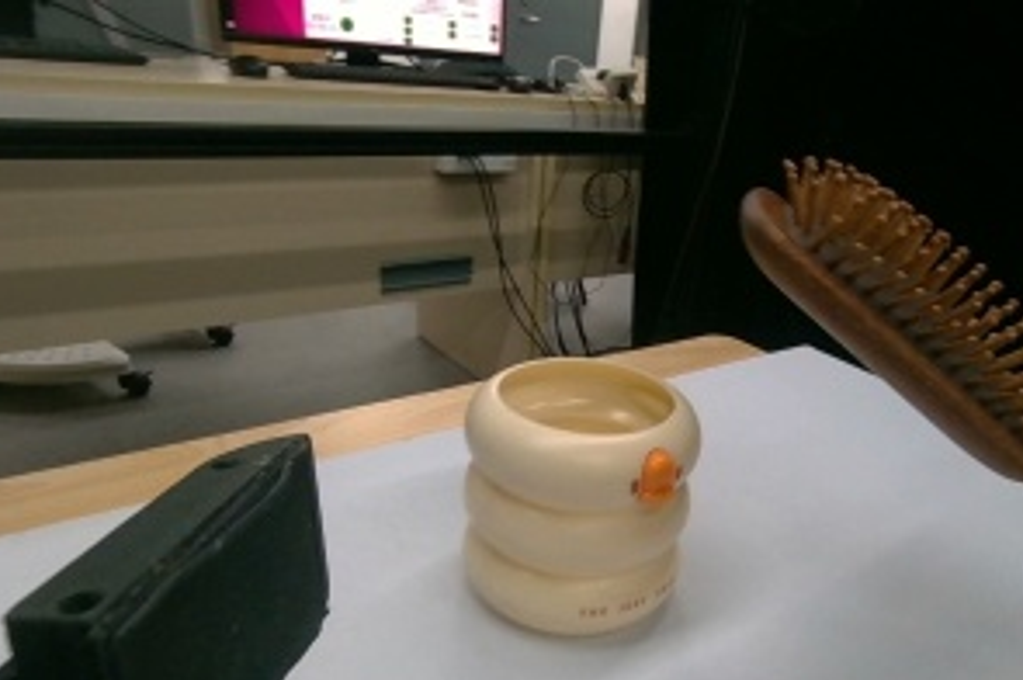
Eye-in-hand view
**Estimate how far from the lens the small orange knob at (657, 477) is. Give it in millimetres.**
296 mm

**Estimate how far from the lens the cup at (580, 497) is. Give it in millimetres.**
295 mm

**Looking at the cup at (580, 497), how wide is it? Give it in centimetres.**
9.6 cm

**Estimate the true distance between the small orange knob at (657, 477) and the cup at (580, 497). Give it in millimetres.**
31 mm

